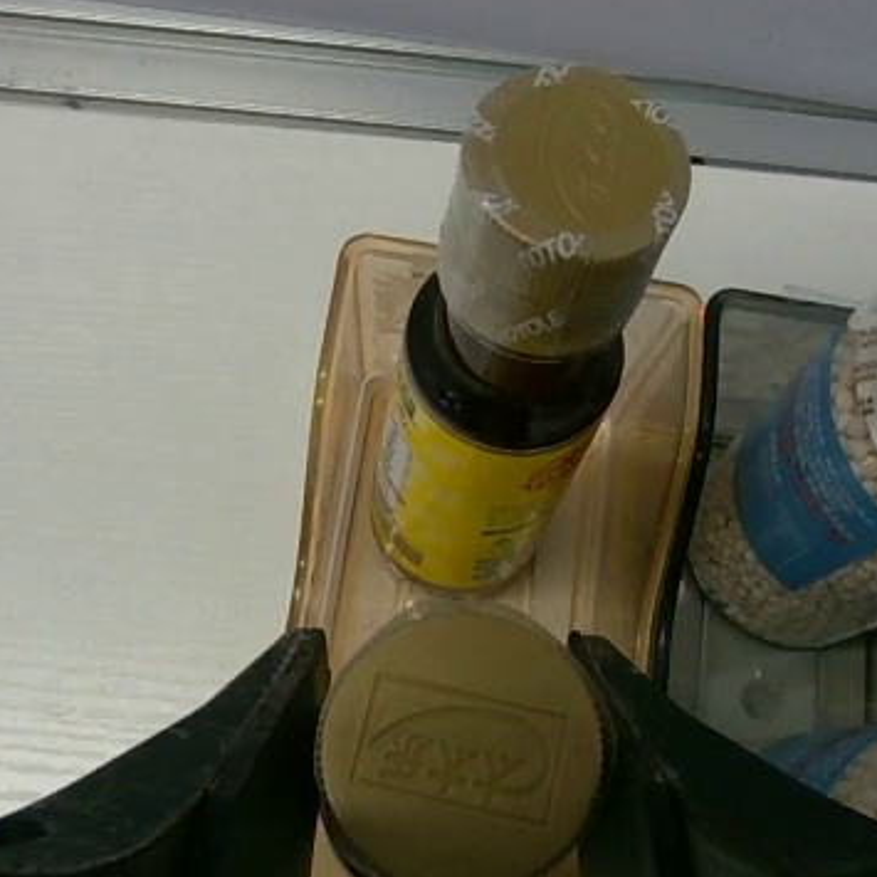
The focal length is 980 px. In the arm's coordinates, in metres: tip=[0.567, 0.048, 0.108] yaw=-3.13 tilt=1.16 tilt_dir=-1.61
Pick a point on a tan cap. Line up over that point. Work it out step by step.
Tan cap: at (460, 762)
Spot straight below the gripper: (443, 653)
Error right in the image ~ -0.002 m
Error up in the image ~ -0.019 m
Image right, in the arm's axes = (cos(yaw), sin(yaw)) = (cos(-3.13), sin(-3.13)) = (-1.000, -0.012)
Image up, in the arm's axes = (-sin(yaw), cos(yaw)) = (0.012, -1.000)
Move = error right * image right + error up * image up = -0.002 * (-1.000, -0.012) + (-0.019) * (0.012, -1.000) = (0.002, 0.019) m
New position = tip + move = (0.567, 0.048) + (0.002, 0.019) = (0.569, 0.067) m
Distance to move = sqrt(0.002**2 + 0.019**2) = 0.019 m
Already lined up (within 0.02 m)? 0.019 < 0.02, so yes
